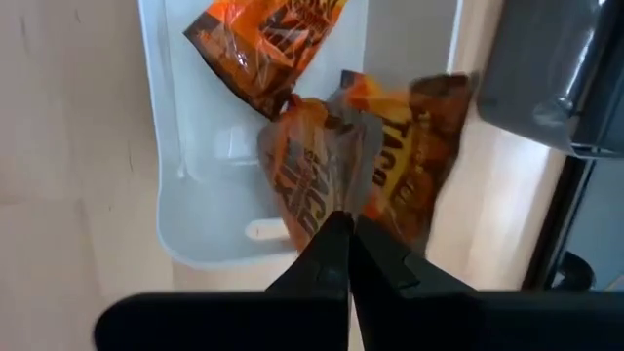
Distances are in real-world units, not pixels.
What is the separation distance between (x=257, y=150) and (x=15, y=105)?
0.133 metres

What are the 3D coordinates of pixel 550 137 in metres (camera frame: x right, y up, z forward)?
(0.159, 0.025, 0.208)

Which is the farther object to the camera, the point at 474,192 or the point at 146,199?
the point at 474,192

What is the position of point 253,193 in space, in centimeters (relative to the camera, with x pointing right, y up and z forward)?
(-3.9, -1.2, 21.1)

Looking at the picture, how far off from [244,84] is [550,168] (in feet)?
1.063

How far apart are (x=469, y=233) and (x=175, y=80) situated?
0.297m

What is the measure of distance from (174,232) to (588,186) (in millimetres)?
396

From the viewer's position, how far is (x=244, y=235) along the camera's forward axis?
172mm

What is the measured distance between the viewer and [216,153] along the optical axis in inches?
8.18

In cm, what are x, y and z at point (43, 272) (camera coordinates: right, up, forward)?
(-17.4, -6.3, 20.2)

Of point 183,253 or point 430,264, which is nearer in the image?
point 430,264

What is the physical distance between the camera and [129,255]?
0.707 feet

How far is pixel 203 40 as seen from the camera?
0.495 ft

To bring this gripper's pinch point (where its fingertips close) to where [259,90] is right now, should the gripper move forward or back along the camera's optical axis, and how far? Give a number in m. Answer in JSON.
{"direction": "forward", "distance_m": 0.068}

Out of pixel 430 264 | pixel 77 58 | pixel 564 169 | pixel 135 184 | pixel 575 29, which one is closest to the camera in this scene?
pixel 430 264

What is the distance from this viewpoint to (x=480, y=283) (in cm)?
35.1

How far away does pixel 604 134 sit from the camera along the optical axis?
297 mm

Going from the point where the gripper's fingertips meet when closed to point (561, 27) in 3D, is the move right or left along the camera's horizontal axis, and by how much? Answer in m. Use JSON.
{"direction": "right", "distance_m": 0.148}

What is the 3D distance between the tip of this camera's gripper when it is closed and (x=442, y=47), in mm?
103

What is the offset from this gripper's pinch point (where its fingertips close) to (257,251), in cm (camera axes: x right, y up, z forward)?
(-3.8, -2.0, 5.2)

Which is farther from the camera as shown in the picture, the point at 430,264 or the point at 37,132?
the point at 37,132

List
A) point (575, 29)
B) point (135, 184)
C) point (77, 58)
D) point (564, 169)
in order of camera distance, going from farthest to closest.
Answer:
point (564, 169) → point (575, 29) → point (135, 184) → point (77, 58)

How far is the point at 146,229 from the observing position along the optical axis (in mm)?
213

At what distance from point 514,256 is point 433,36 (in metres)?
0.307

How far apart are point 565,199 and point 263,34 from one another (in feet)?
1.154

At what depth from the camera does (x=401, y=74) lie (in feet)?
0.584

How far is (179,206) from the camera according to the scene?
165mm
